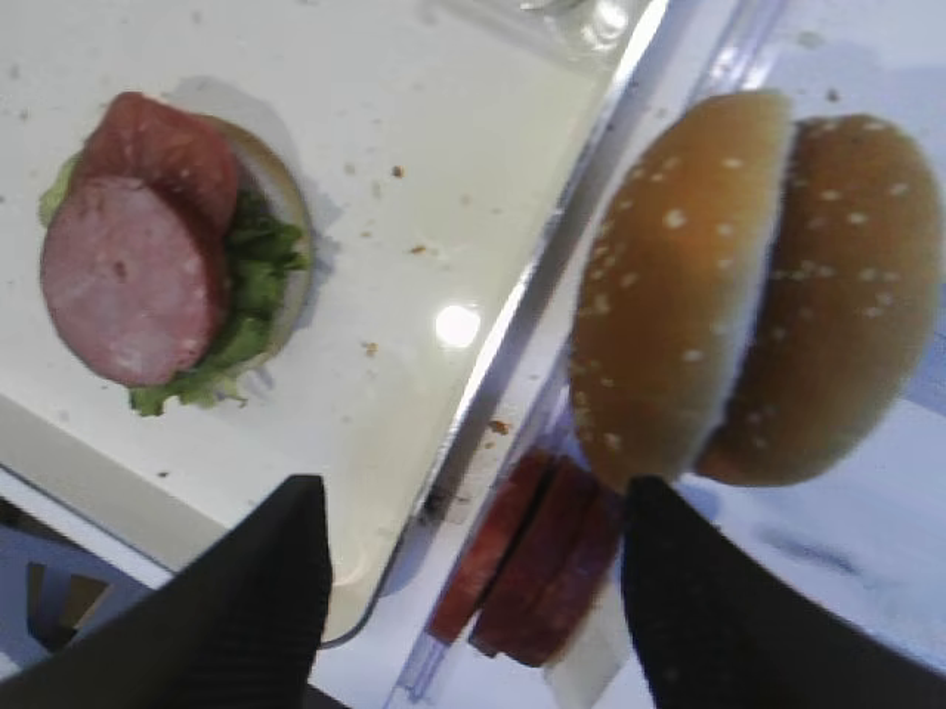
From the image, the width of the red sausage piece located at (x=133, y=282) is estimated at 0.06 m.
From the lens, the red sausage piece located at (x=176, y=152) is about 0.23 m away.
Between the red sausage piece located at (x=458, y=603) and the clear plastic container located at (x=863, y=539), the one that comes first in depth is the red sausage piece.
